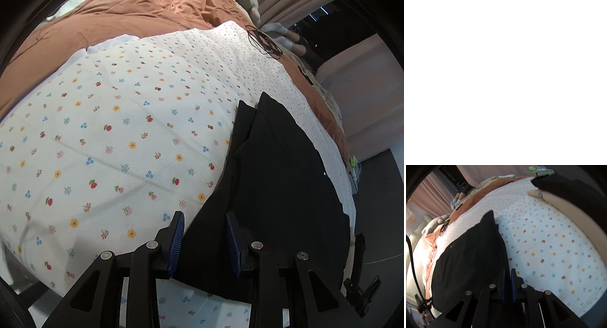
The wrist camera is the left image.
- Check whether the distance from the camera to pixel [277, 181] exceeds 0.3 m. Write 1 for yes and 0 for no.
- 0
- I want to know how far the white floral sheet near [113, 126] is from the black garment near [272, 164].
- 0.195 m
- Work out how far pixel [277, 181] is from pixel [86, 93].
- Estimated: 0.254 m.
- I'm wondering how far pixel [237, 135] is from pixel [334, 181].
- ~0.559 m
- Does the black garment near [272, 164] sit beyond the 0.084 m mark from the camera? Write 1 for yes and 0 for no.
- 1
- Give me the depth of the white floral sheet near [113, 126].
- Close to 0.121 m.
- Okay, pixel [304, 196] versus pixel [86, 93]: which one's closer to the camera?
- Closer: pixel [86, 93]
